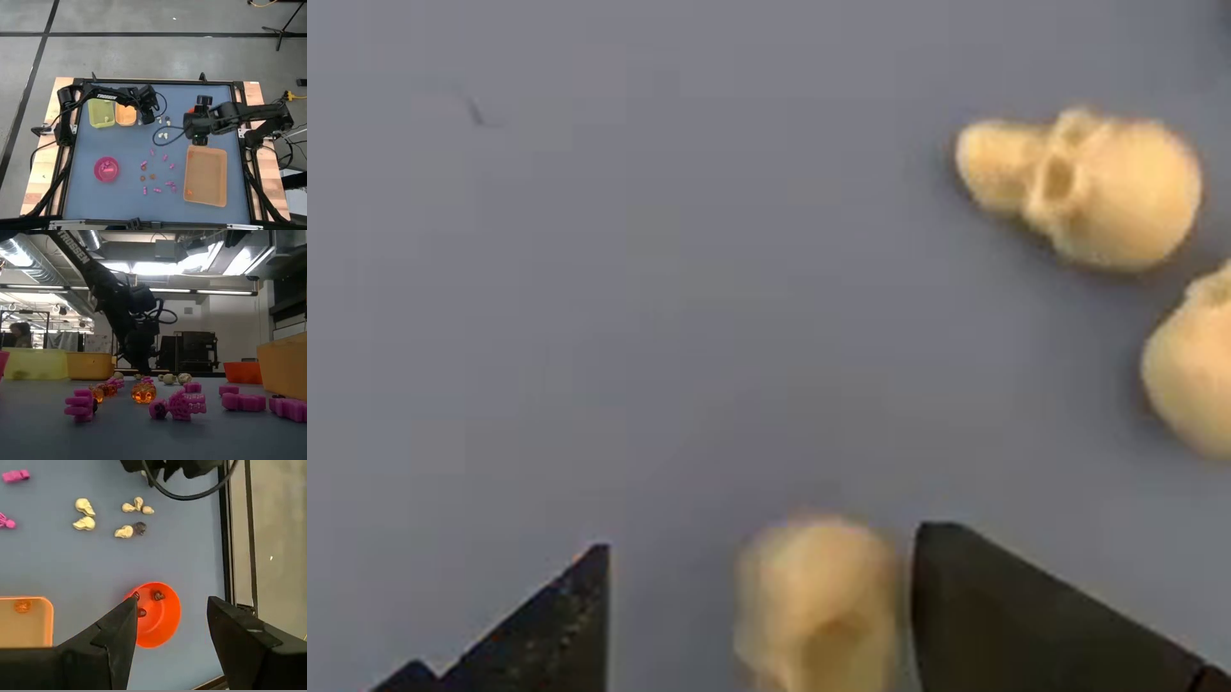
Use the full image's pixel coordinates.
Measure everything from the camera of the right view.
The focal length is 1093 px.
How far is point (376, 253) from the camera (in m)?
0.126
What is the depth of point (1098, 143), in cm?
11.2
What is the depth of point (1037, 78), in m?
0.124
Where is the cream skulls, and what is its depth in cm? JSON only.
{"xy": [1081, 189], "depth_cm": 11.2}
